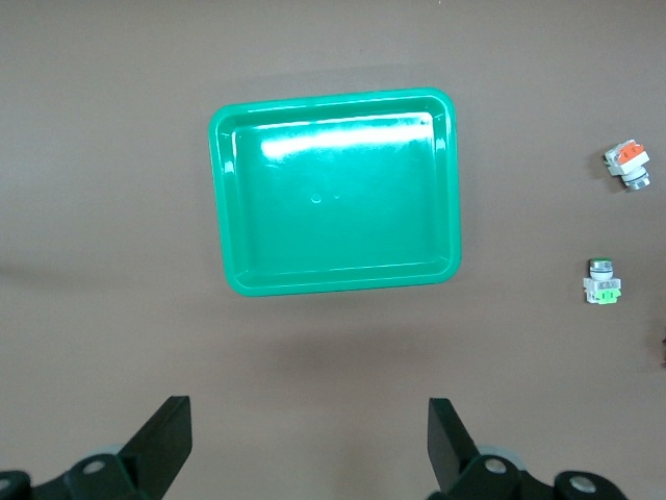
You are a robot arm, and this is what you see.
### Point x=612, y=309 is less than 1000 mm from camera, true? Reply YES or NO.
YES

### Between point x=432, y=449 and point x=486, y=315, which is further from where the shot was taken?
point x=486, y=315

### What's the distance from my viewpoint to point x=272, y=333?
604 mm

